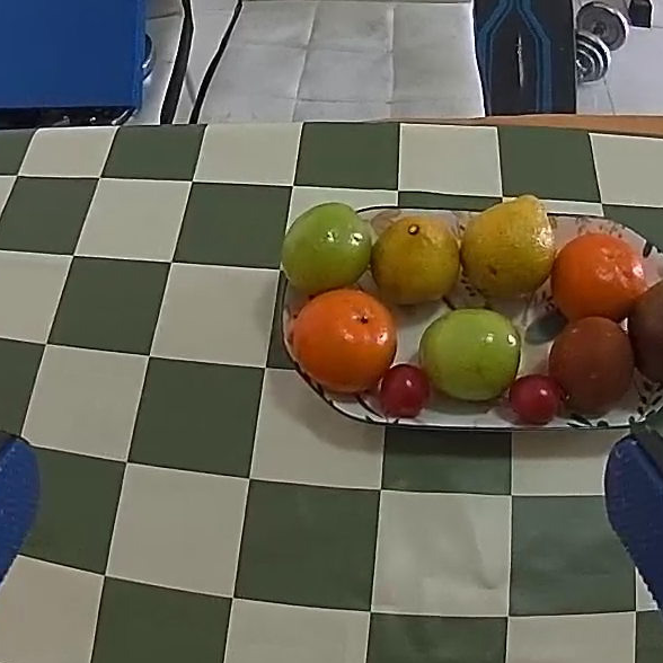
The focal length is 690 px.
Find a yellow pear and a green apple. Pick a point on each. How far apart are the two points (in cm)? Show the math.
Yellow pear: at (509, 245), depth ≈ 40.8 cm
Green apple: at (328, 245), depth ≈ 41.2 cm
Difference in the image plane ≈ 10.9 cm
Depth difference = 41.2 − 40.8 = 0.4 cm
Distance = √(difference in the image plane² + depth difference²) = √(10.9² + 0.4²) = 10.9 cm
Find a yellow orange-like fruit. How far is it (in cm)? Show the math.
Pixel: (414, 259)
Edges: (415, 215), (415, 307)
Size in pixels = 307 − 215 = 92 px
Real size ≈ 5.6 cm
Depth = focal length × real size ÷ size in pixels = 690 × 5.6 ÷ 92 = 42.0 cm
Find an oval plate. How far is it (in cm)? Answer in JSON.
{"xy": [648, 409], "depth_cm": 37.7}
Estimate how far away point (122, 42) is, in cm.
95.3
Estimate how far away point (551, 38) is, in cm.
146.6
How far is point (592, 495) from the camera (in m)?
0.374
